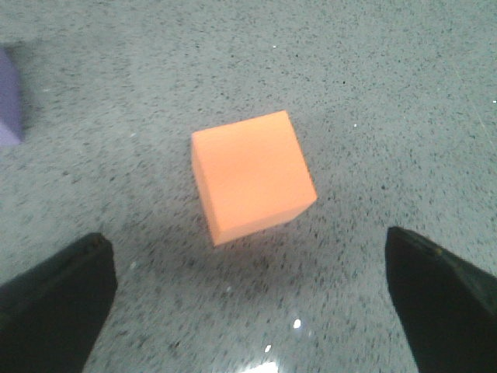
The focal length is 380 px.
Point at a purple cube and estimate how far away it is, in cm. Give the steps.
Position in the image: (9, 96)
Edge pixels: (11, 61), (11, 145)
Size in the image = 145 - 61 = 84 px
True size ≈ 6.0 cm
Distance from the camera = focal length * true size / size in the image = 380 * 6.0 / 84 = 27.1 cm
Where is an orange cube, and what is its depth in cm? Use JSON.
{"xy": [252, 175], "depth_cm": 22.1}
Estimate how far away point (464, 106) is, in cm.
32.7
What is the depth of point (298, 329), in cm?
25.3
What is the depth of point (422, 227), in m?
0.28
